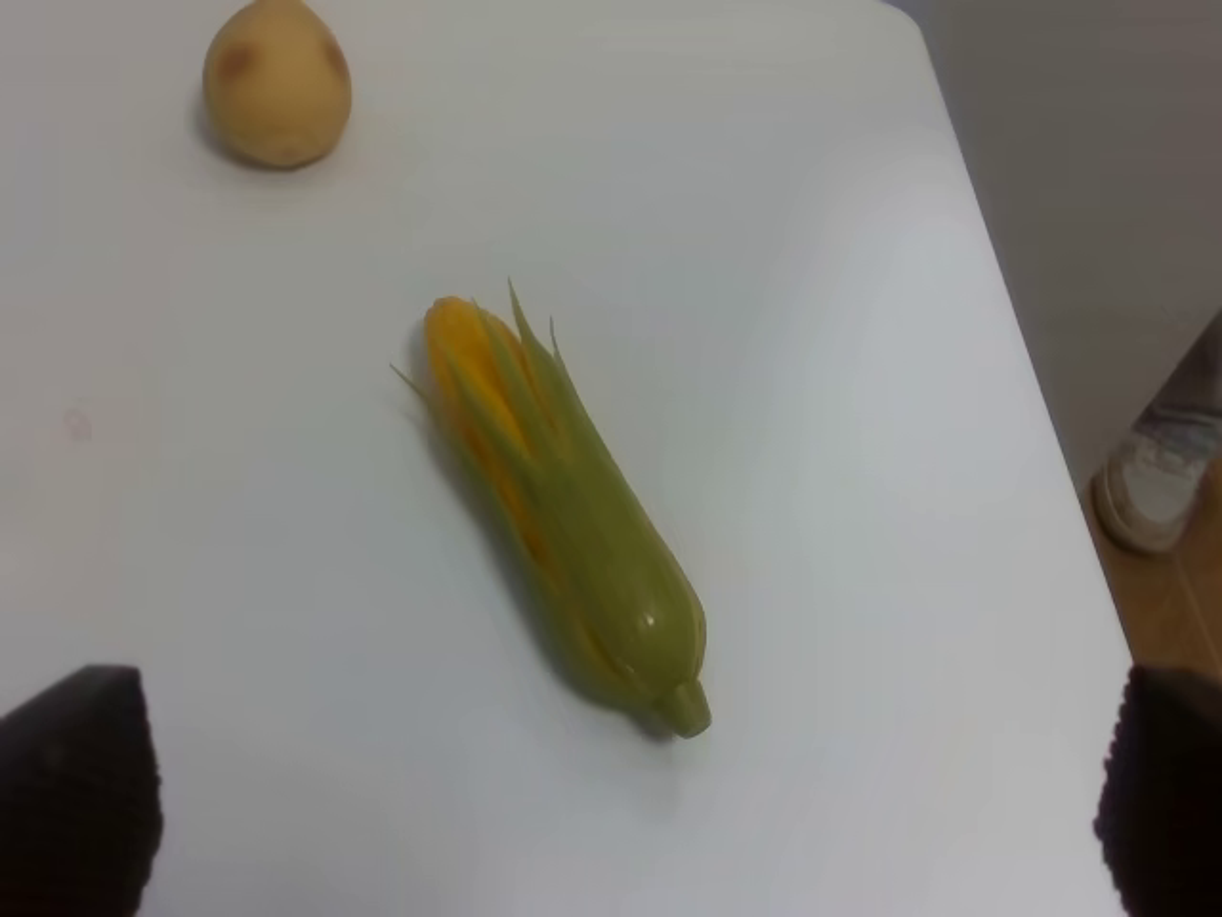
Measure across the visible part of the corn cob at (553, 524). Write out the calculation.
Physical size ≈ 4.6 cm
Endpoints: (513, 548), (627, 483)
Size in the image = √((627 − 513)² + (548 − 483)²) = 131 px
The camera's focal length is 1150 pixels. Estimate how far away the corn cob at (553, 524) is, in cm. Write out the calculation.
Distance = focal length × physical size / size in the image = 1150 × 4.6 / 131 = 40.4 cm
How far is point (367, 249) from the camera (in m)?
0.500
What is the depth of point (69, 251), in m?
0.485
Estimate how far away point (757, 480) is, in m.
0.447
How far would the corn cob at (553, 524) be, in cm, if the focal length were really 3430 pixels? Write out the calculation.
Distance = focal length × physical size / size in the image = 3430 × 4.6 / 131 = 120.4 cm
